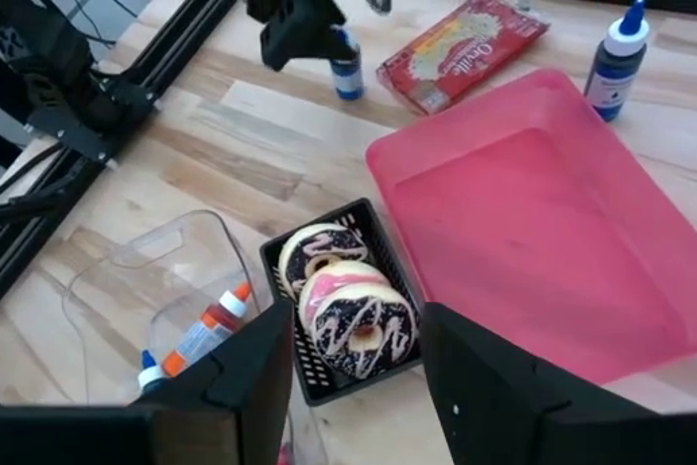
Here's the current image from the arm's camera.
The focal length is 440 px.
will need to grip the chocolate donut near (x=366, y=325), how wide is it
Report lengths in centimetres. 8.0cm.
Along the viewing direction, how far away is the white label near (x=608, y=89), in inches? 14.9in.
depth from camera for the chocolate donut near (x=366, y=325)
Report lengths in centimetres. 34.5cm.
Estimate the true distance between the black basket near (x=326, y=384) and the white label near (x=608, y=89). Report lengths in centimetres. 35.3cm.
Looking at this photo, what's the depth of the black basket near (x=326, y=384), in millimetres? 365mm.
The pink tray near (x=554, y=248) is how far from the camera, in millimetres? 383mm.
